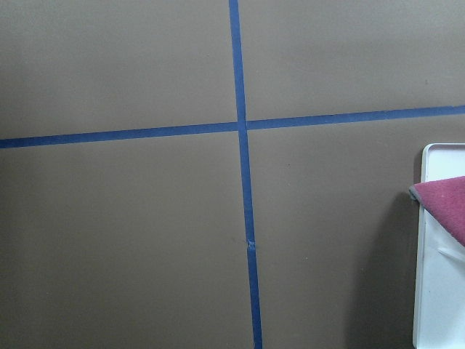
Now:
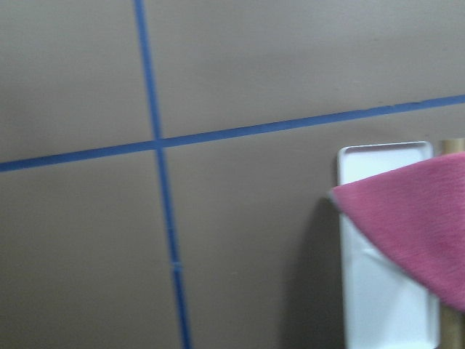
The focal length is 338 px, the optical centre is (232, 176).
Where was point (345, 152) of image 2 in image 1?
[430, 148]
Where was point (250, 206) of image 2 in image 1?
[327, 194]
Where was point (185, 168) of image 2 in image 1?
[267, 152]
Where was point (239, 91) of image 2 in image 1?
[327, 78]
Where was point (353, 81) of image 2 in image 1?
[445, 75]
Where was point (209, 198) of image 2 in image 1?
[288, 183]
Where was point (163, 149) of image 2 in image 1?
[247, 131]
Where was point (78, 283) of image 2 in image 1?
[157, 254]
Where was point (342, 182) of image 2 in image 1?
[426, 179]
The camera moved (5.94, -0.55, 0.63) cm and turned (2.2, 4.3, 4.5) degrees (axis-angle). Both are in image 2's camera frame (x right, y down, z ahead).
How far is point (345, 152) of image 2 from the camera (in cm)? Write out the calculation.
In image 1: (430, 148)
Lens distortion: small
Corrected for the turn = (430, 148) rotated by (-2.2, -4.3, -4.5) degrees = (395, 148)
Parallax in x = 395 - 345 = 50 px
Pixels from centre = 395 - 232 = 163 px
Depth = (focal length · move right - pixels from centre · move ahead) / parallax = (338 · 5.94 - 163 · 0.63) / 50 = (2007.72 - 102.69) / 50 = 1905.03 / 50 = 38.1 cm
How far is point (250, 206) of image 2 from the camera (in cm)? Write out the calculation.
In image 1: (327, 194)
Lens distortion: small
Corrected for the turn = (327, 194) rotated by (-2.2, -4.3, -4.5) degrees = (302, 200)
Parallax in x = 302 - 250 = 52 px
Pixels from centre = 302 - 232 = 70 px
Depth = (focal length · move right - pixels from centre · move ahead) / parallax = (338 · 5.94 - 70 · 0.63) / 52 = (2007.72 - 44.1) / 52 = 1963.62 / 52 = 37.8 cm
